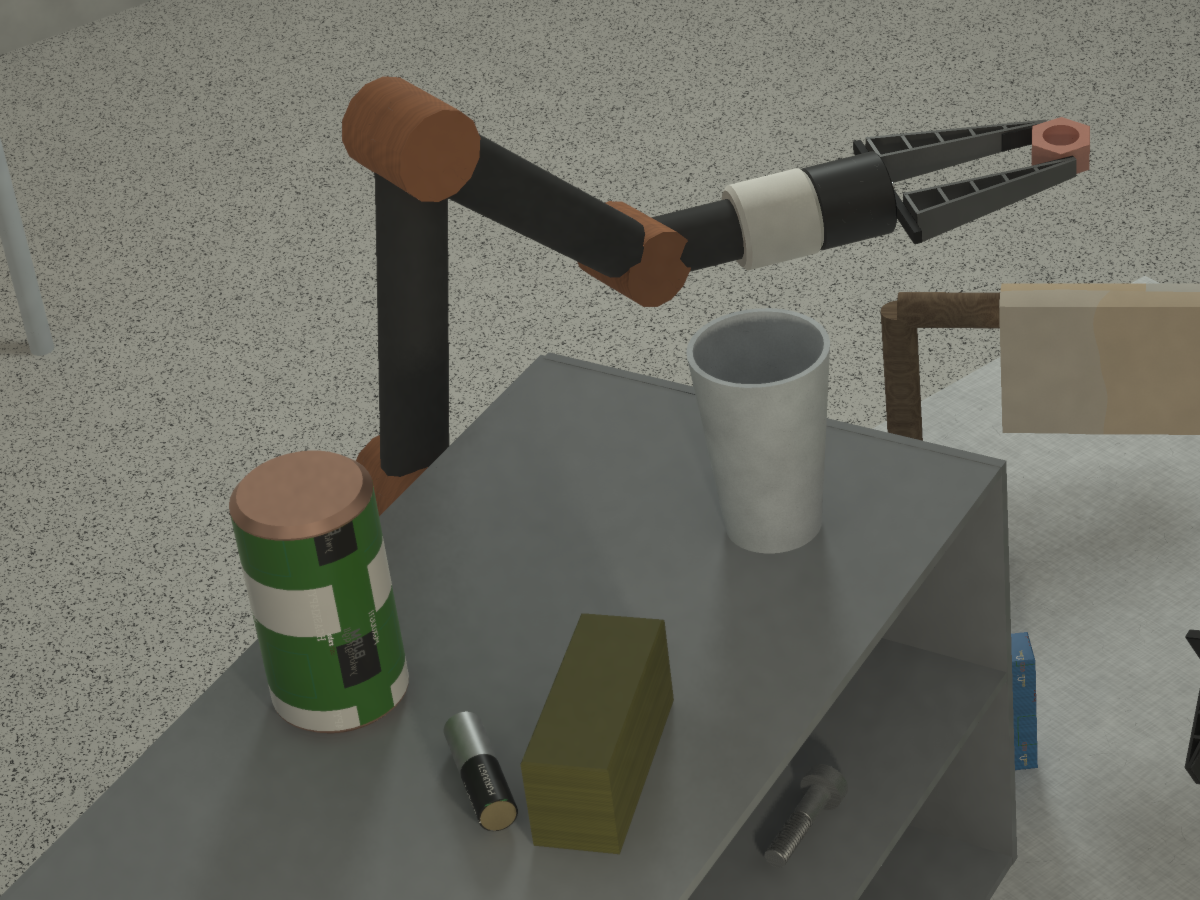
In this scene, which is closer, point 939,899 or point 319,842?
point 319,842

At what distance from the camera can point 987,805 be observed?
158.5cm

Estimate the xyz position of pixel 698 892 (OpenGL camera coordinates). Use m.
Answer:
(0.049, -0.221, -1.408)

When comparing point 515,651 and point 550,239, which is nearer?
point 515,651

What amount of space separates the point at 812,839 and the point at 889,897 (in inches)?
6.68

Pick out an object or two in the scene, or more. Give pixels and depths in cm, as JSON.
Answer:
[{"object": "block", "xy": [598, 733], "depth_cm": 123.0}, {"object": "can", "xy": [320, 590], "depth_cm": 127.3}]

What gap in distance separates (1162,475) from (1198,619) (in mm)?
153

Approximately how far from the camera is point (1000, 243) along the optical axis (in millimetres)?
3294

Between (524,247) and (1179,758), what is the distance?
1844mm

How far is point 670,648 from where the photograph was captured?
53.19 inches

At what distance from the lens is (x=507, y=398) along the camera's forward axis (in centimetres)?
154.1

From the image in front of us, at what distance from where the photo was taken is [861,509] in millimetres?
1425

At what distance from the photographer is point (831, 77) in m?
3.669

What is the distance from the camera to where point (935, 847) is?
1.610m

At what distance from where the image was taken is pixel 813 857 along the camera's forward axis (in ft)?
4.656

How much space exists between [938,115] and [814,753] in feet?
7.142

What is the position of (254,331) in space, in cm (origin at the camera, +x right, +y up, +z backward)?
(-40.5, 13.9, -330.9)

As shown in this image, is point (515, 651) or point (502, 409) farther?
point (502, 409)
